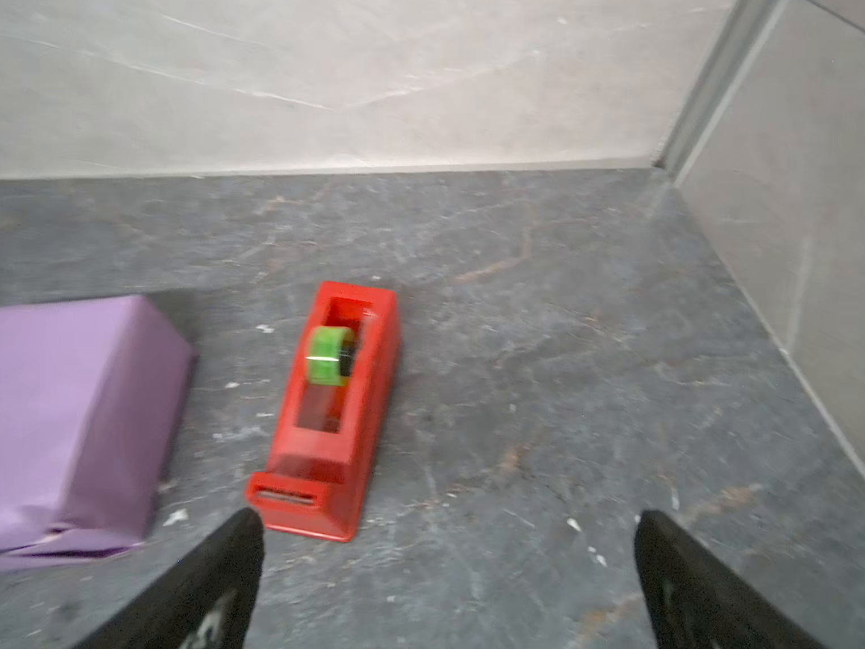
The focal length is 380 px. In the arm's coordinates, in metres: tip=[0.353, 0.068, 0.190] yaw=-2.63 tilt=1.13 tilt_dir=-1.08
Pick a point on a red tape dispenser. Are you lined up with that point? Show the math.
Red tape dispenser: pixel (307, 491)
Going straight down, the gripper lands at: (435, 585)
Error right in the image: about -0.070 m
Error up in the image: about 0.036 m
Image right, in the arm's axes = (cos(yaw), sin(yaw)) = (cos(-2.63), sin(-2.63)) = (-0.872, -0.490)
Image up, in the arm's axes = (-sin(yaw), cos(yaw)) = (0.490, -0.872)
Move = error right * image right + error up * image up = -0.070 * (-0.872, -0.490) + 0.036 * (0.490, -0.872) = (0.079, 0.003) m
Target = tip + move = (0.353, 0.068) + (0.079, 0.003) = (0.432, 0.071) m
Length of the move = sqrt(0.079^2 + 0.003^2) = 0.079 m
Lined up (within 0.02 m)? 0.079 >= 0.02, so no
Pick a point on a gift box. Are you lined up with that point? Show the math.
Gift box: pixel (58, 382)
Going straight down, the gripper lands at: (435, 585)
Error right in the image: about -0.221 m
Error up in the image: about 0.088 m
Image right, in the arm's axes = (cos(yaw), sin(yaw)) = (cos(-2.63), sin(-2.63)) = (-0.872, -0.490)
Image up, in the arm's axes = (-sin(yaw), cos(yaw)) = (0.490, -0.872)
Move = error right * image right + error up * image up = -0.221 * (-0.872, -0.490) + 0.088 * (0.490, -0.872) = (0.236, 0.032) m
Target = tip + move = (0.353, 0.068) + (0.236, 0.032) = (0.589, 0.100) m
Length of the move = sqrt(0.236^2 + 0.032^2) = 0.238 m
Lined up (within 0.02 m)? 0.238 >= 0.02, so no
